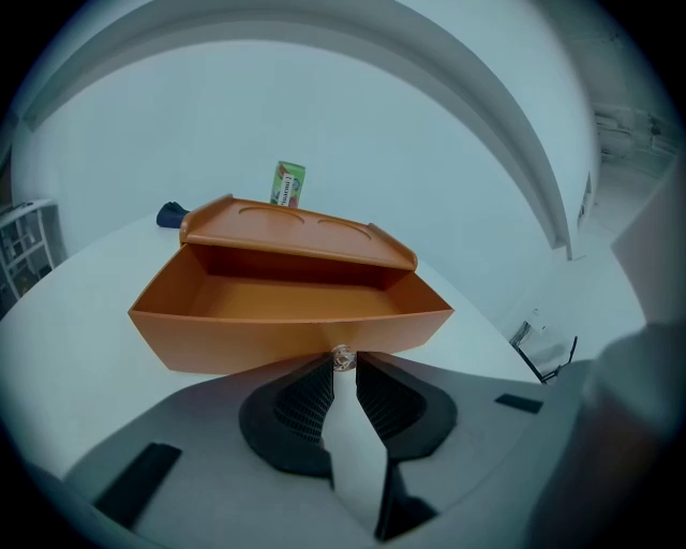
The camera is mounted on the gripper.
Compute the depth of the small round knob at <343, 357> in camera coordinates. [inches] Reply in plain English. The small round knob at <343, 357> appears at a camera distance of 4.1 inches.
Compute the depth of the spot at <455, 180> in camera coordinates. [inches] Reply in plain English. The spot at <455, 180> appears at a camera distance of 20.0 inches.
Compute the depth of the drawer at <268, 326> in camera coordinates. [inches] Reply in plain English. The drawer at <268, 326> appears at a camera distance of 3.5 inches.
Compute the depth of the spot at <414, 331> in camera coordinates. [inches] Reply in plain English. The spot at <414, 331> appears at a camera distance of 5.3 inches.
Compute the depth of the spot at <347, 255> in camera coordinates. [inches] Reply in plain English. The spot at <347, 255> appears at a camera distance of 6.0 inches.
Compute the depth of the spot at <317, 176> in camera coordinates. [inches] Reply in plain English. The spot at <317, 176> appears at a camera distance of 17.6 inches.
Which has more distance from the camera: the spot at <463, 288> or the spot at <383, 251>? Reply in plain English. Of the spot at <383, 251> and the spot at <463, 288>, the more distant from the viewpoint is the spot at <463, 288>.
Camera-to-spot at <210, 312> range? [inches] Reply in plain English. In this image, the depth of the spot at <210, 312> is roughly 4.9 inches.
